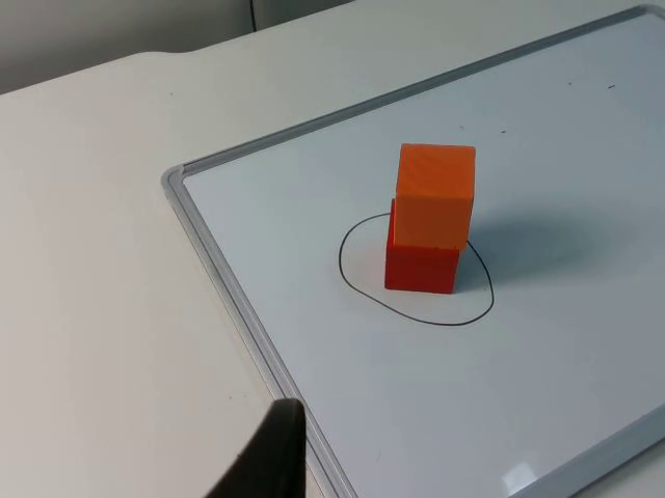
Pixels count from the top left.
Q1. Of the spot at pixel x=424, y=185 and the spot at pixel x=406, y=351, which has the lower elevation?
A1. The spot at pixel x=406, y=351.

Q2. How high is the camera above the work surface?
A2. 0.380 m.

